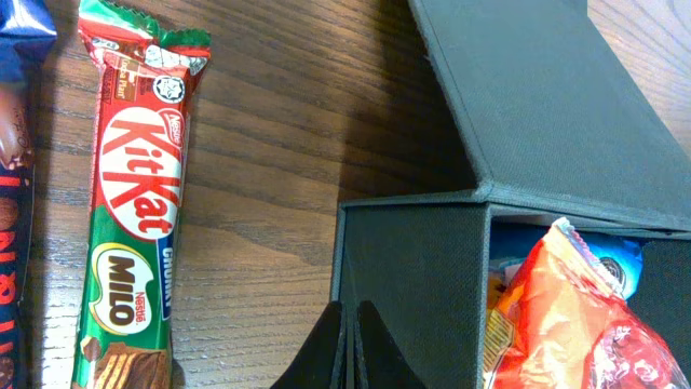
farther object (the surface at (243, 283) | the surface at (108, 55)) ... surface at (243, 283)
the surface at (258, 86) observed depth (centimeters) ... 15
nearest to cam (the surface at (466, 309)|the surface at (279, 354)) ... surface at (466, 309)
the surface at (614, 174) range from camera (centimeters) ... 14
range to the surface at (472, 17) (centimeters) ... 16
the surface at (472, 17) → the surface at (279, 354) length (centimeters) ... 17
